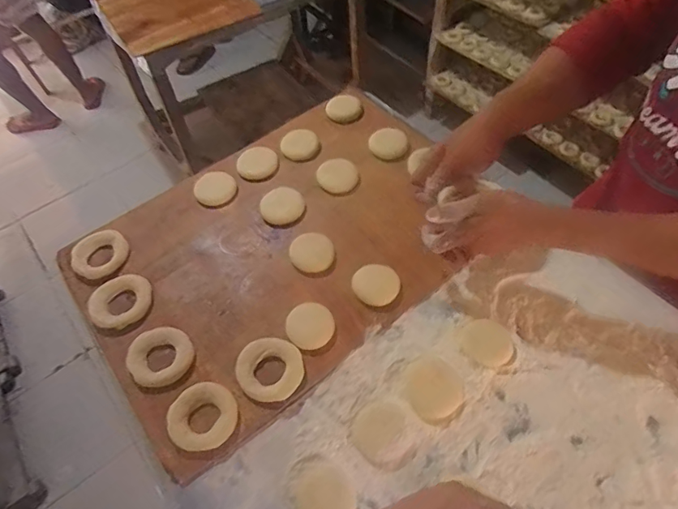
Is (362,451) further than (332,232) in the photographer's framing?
No

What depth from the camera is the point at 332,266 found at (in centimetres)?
68.9

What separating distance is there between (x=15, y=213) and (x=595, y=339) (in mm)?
2648

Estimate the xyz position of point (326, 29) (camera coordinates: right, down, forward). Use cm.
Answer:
(-6.0, -106.8, 223.7)

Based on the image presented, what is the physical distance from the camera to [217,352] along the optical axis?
620 millimetres

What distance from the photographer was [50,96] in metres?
2.249

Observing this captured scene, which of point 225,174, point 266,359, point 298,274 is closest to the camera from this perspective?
point 266,359

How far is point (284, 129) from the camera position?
0.848 metres

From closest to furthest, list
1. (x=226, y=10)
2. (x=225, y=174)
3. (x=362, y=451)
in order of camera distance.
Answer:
(x=362, y=451)
(x=225, y=174)
(x=226, y=10)

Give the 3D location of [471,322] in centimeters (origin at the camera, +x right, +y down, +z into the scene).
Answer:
(17.7, 9.1, 63.1)

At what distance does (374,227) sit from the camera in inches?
28.85

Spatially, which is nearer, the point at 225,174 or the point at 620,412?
the point at 620,412

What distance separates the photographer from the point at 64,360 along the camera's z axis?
5.405 ft

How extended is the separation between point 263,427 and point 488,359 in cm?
29.1

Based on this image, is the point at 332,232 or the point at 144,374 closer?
the point at 144,374

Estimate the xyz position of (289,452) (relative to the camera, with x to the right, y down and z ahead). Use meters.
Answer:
(-0.058, 0.233, 0.553)

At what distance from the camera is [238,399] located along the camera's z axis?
0.579 metres

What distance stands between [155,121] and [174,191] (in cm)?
152.7

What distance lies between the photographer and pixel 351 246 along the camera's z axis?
71.1 cm

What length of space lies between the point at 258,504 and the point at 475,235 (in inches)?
15.85

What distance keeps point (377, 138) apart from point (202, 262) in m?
0.365

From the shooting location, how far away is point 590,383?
1.886ft

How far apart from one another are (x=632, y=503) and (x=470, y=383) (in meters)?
0.198
